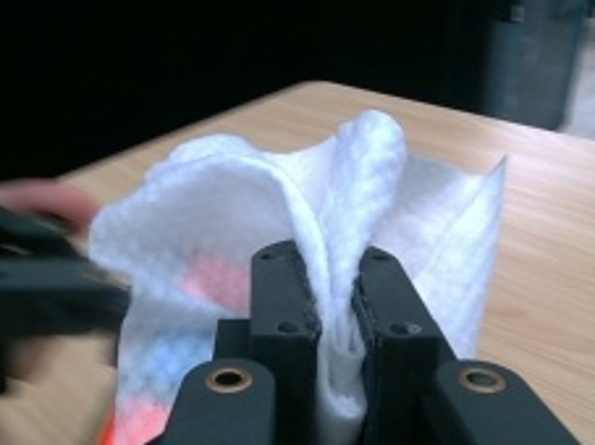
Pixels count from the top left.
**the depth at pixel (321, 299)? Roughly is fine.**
about 9 centimetres

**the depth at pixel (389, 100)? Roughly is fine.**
about 61 centimetres

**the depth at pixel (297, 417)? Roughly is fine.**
about 8 centimetres

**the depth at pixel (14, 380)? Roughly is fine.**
about 15 centimetres

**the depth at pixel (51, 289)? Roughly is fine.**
about 13 centimetres

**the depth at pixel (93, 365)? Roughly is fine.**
about 29 centimetres

